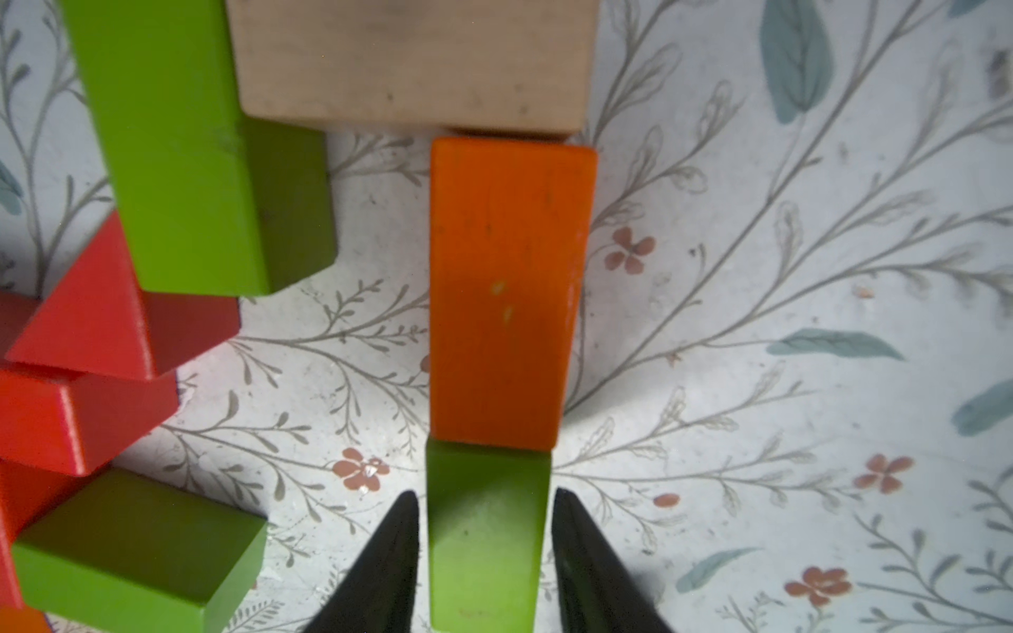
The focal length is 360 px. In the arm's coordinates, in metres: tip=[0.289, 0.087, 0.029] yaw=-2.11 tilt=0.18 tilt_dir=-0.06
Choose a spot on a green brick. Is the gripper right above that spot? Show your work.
Green brick: at (486, 536)
Going straight down, the gripper lands at: (493, 513)
Error right in the picture ≈ -0.001 m
Error up in the picture ≈ 0.000 m
Picture right, in the arm's axes = (cos(yaw), sin(yaw)) = (cos(-2.11), sin(-2.11)) = (-0.513, -0.858)
Picture up, in the arm's axes = (-sin(yaw), cos(yaw)) = (0.858, -0.513)
Move = error right · picture right + error up · picture up = -0.001 · (-0.513, -0.858) + 0.000 · (0.858, -0.513) = (0.001, 0.001) m
Goal = tip + move = (0.289, 0.087) + (0.001, 0.001) = (0.290, 0.088) m
Distance to move = √(0.001² + 0.001²) = 0.001 m
Lined up (within 0.02 m)? 0.001 < 0.02, so yes
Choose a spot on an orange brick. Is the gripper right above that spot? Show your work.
Orange brick: at (505, 296)
Going straight down, the gripper lands at: (493, 513)
Error right in the picture ≈ 0.002 m
Error up in the picture ≈ 0.058 m
Picture right, in the arm's axes = (cos(yaw), sin(yaw)) = (cos(-2.11), sin(-2.11)) = (-0.513, -0.858)
Picture up, in the arm's axes = (-sin(yaw), cos(yaw)) = (0.858, -0.513)
Move = error right · picture right + error up · picture up = 0.002 · (-0.513, -0.858) + 0.058 · (0.858, -0.513) = (0.049, -0.031) m
Goal = tip + move = (0.289, 0.087) + (0.049, -0.031) = (0.338, 0.056) m
Distance to move = √(0.049² + (-0.031)²) = 0.058 m
Lined up (within 0.02 m)? 0.058 ≥ 0.02, so no
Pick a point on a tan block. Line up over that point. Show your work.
Tan block: at (418, 59)
Going straight down, the gripper lands at: (493, 513)
Error right in the picture ≈ -0.012 m
Error up in the picture ≈ 0.096 m
Picture right, in the arm's axes = (cos(yaw), sin(yaw)) = (cos(-2.11), sin(-2.11)) = (-0.513, -0.858)
Picture up, in the arm's axes = (-sin(yaw), cos(yaw)) = (0.858, -0.513)
Move = error right · picture right + error up · picture up = -0.012 · (-0.513, -0.858) + 0.096 · (0.858, -0.513) = (0.089, -0.039) m
Goal = tip + move = (0.289, 0.087) + (0.089, -0.039) = (0.378, 0.048) m
Distance to move = √(0.089² + (-0.039)²) = 0.097 m
Already lined up (within 0.02 m)? 0.097 ≥ 0.02, so no
